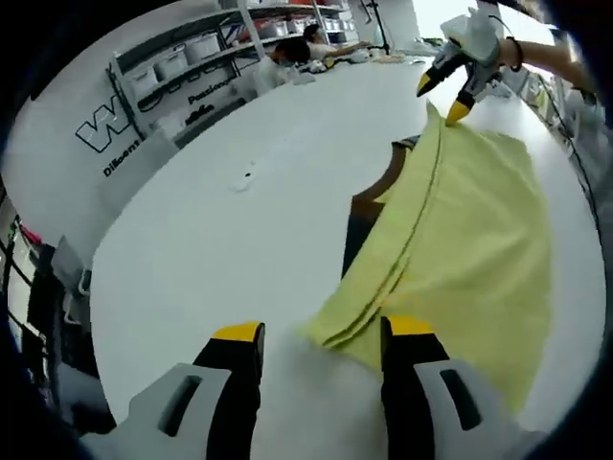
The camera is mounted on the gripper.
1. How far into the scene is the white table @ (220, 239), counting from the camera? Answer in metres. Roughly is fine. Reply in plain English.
Approximately 0.22 metres.
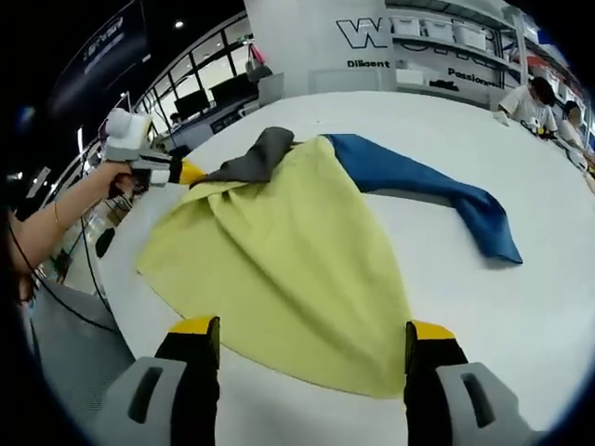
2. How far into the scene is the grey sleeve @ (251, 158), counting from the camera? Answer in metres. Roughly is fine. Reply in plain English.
Approximately 0.27 metres.
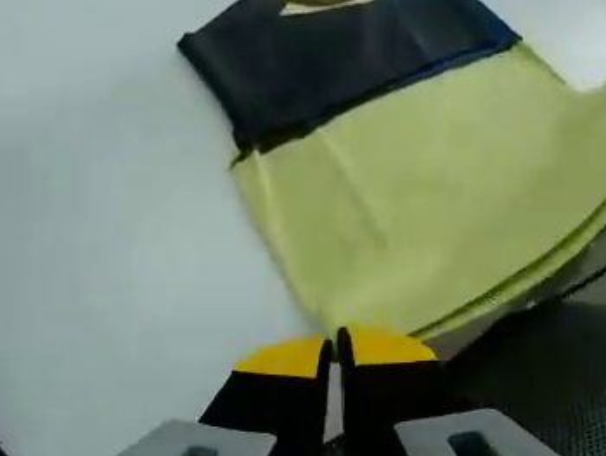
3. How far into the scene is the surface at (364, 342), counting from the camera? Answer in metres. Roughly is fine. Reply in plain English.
Approximately 0.10 metres.
